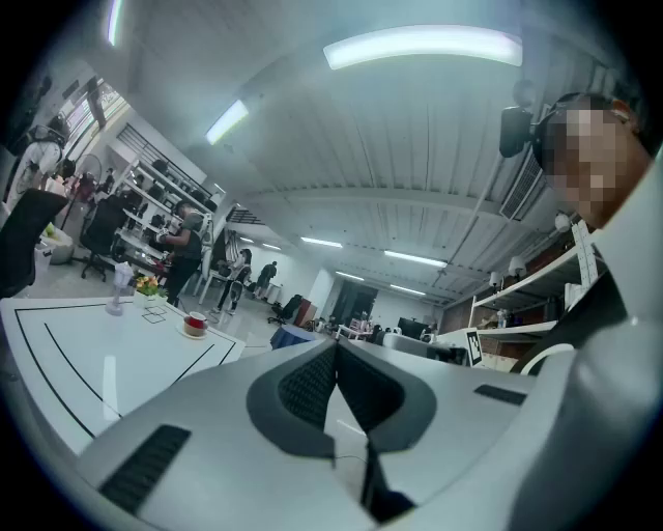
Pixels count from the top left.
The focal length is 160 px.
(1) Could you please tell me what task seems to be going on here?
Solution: Someone seems to be using or setting up a gripper near a table of small objects, though the exact task isn't clear.
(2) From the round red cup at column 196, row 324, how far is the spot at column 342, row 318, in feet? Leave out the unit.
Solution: 16.7
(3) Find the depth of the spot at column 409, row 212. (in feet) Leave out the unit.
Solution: 7.5
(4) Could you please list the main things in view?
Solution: In view are a white table with a red cup on a saucer, a small potted plant and a white ornament-like object, along with office chairs, shelves, ceiling lights, several people and a gripper.
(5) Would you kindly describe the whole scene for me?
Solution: This is a wide fisheye view of a busy indoor workspace with a ribbed ceiling and long bright lights. A white table marked with black lines stands at the left, while people, chairs and shelves fill the room behind it. Grey gripper parts take up the foreground, and a person wearing a head-mounted device is at the right with their face blurred out.
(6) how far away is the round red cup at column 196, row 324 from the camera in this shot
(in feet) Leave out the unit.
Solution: 1.7
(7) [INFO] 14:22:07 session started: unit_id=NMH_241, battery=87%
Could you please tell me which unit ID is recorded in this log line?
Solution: The unit ID is NMH_241.
